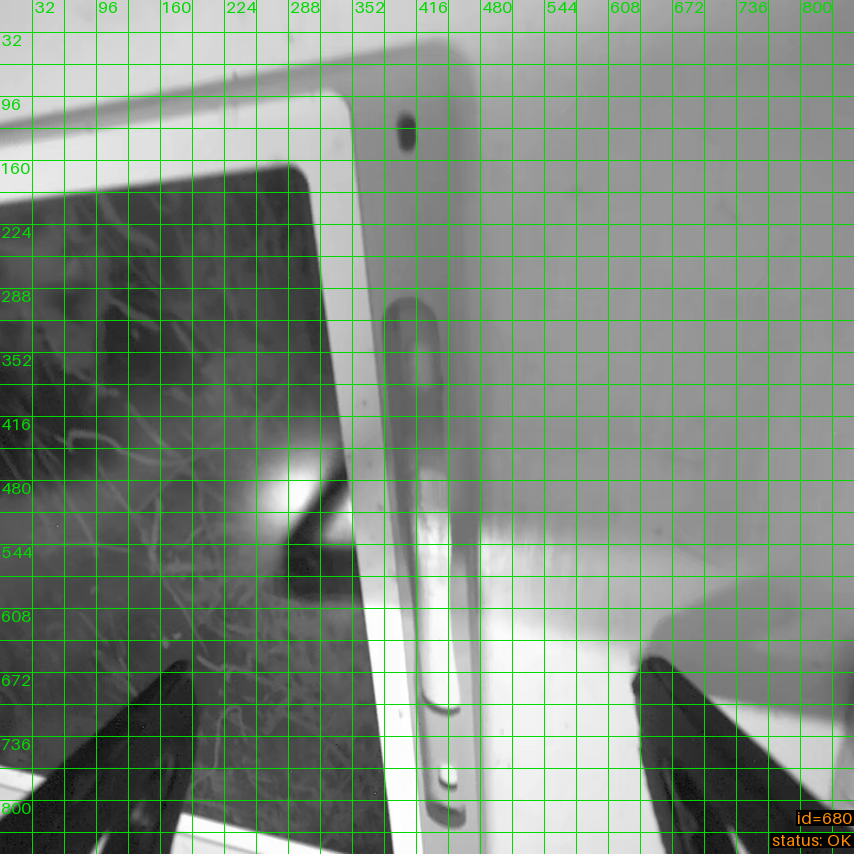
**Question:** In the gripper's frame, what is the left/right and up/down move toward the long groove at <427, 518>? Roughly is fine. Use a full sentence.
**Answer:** For a straight-on approach to the long groove at <427, 518>, shift the end effector 0.00 meters to the right and 0.03 meters up.

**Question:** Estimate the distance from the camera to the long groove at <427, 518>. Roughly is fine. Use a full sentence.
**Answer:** The long groove at <427, 518> lies at roughly 0.10 meters from the camera.

